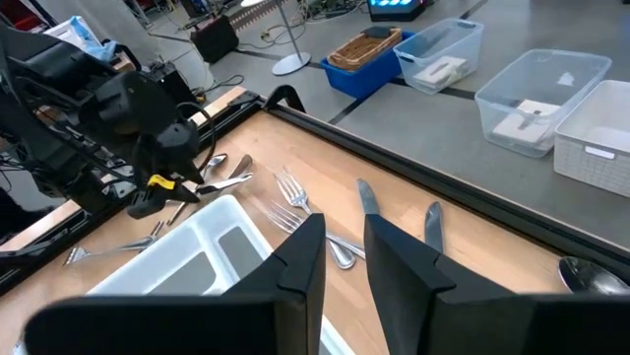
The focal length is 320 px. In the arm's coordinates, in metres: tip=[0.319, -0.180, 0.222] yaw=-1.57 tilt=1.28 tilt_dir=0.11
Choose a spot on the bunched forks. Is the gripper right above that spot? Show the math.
Bunched forks: at (296, 198)
Spot straight below the gripper: below the picture
Error right in the picture ≈ -0.114 m
Error up in the picture ≈ 0.267 m
Picture right, in the arm's axes = (cos(yaw), sin(yaw)) = (cos(-1.57), sin(-1.57)) = (0.001, -1.000)
Picture up, in the arm's axes = (-sin(yaw), cos(yaw)) = (1.000, 0.001)
Move = error right × picture right + error up × picture up = -0.114 × (0.001, -1.000) + 0.267 × (1.000, 0.001) = (0.267, 0.114) m
New position = tip + move = (0.319, -0.180) + (0.267, 0.114) = (0.586, -0.066) m
Distance to move = √(0.267² + 0.114²) = 0.290 m
Lined up (within 0.02 m)? 0.290 ≥ 0.02, so no
